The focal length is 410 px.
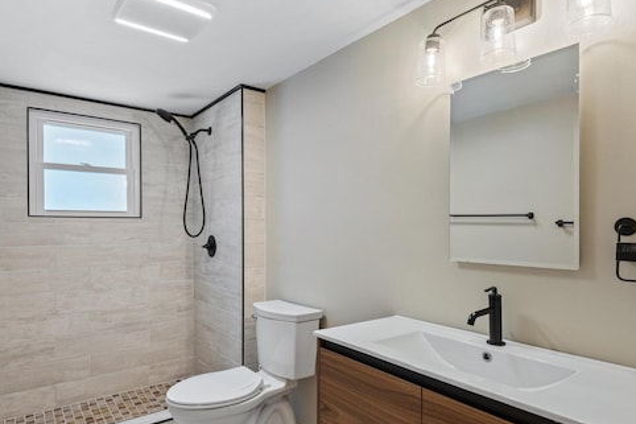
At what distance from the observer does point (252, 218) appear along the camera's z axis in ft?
9.34

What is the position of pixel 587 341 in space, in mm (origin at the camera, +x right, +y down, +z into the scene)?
(850, 410, 1324)

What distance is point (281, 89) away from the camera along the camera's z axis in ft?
9.05

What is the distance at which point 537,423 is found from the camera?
3.26 feet

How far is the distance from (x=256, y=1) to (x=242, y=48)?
0.47m

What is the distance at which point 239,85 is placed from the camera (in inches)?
111

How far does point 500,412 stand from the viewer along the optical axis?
107 centimetres

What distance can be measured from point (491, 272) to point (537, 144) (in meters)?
0.49

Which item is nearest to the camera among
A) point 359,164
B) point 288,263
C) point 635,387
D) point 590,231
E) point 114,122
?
point 635,387

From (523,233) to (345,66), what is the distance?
4.25 ft

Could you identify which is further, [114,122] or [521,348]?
[114,122]

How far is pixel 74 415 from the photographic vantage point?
2.70 metres

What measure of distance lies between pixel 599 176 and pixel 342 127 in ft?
4.12

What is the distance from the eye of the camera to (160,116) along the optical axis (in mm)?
3168

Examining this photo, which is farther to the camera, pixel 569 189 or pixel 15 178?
pixel 15 178

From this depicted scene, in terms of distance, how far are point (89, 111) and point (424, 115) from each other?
100 inches

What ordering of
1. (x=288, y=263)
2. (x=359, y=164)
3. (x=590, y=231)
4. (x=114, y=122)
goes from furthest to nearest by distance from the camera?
(x=114, y=122) > (x=288, y=263) > (x=359, y=164) > (x=590, y=231)

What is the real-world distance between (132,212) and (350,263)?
1.98 metres

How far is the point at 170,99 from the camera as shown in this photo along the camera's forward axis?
10.2 feet

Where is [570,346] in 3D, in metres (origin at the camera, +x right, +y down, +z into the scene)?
(0.82, 0.44, 1.36)

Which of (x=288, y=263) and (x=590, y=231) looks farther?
(x=288, y=263)

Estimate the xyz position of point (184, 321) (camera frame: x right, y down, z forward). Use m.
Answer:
(-1.16, 0.94, 3.41)

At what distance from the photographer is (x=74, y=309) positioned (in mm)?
2904
